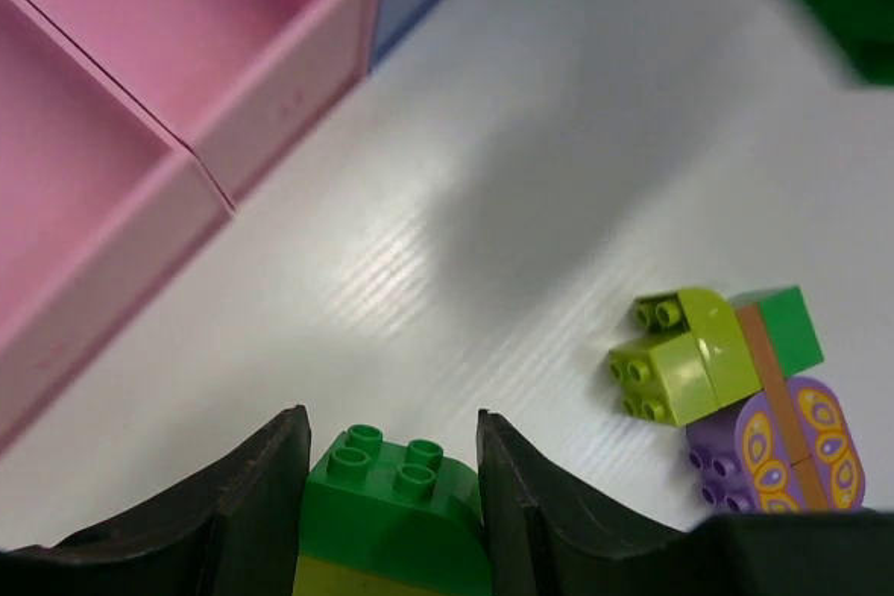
fingertips nearer the wide pink tray seen at [179, 58] or the green lego seen at [392, 510]: green lego
end effector to the yellow-green lego seen at [695, 311] axial (centimetres): 7
the yellow-green lego seen at [695, 311] lateral side: right
